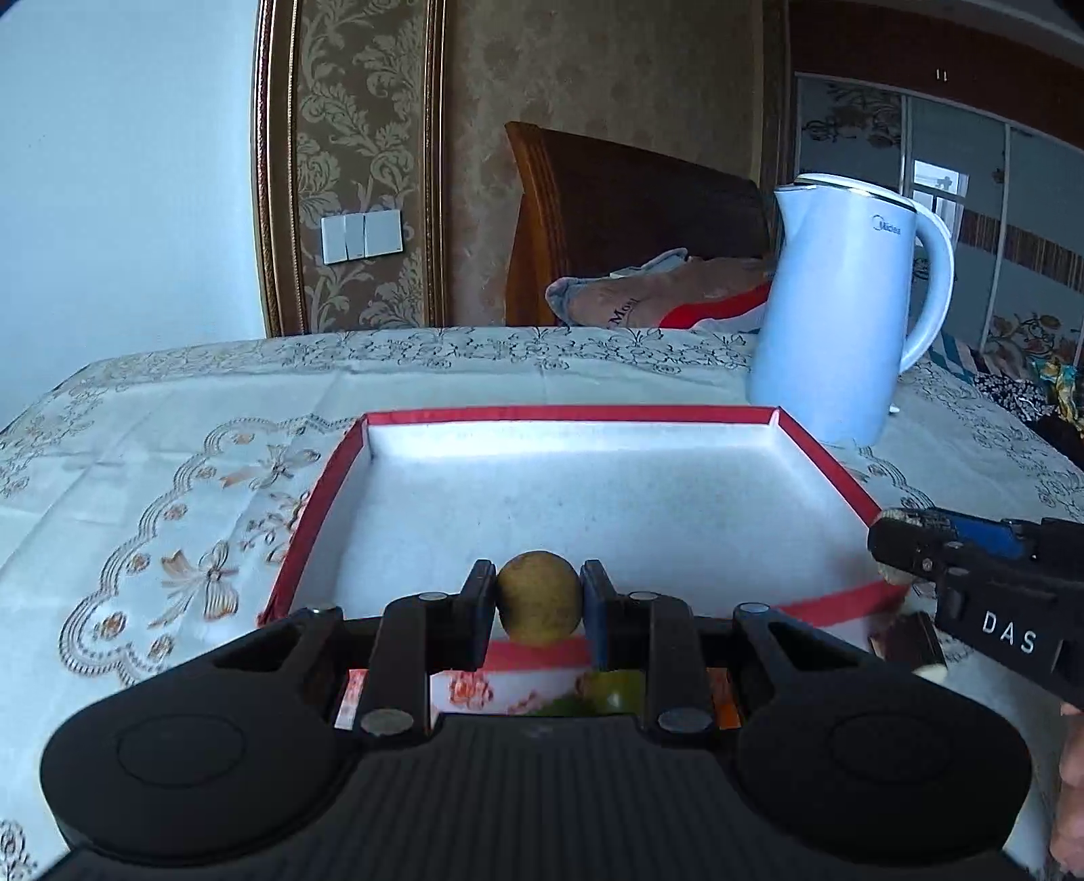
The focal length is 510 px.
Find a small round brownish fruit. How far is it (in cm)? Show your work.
Location: (540, 604)
Endpoints: (539, 550), (539, 646)
Apparent size = 646 - 550 = 96 px
True size ≈ 2.8 cm
Distance from the camera = focal length × true size / apparent size = 510 × 2.8 / 96 = 14.9 cm
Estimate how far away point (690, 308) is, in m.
1.13
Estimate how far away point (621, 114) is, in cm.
136.4
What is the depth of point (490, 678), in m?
0.20
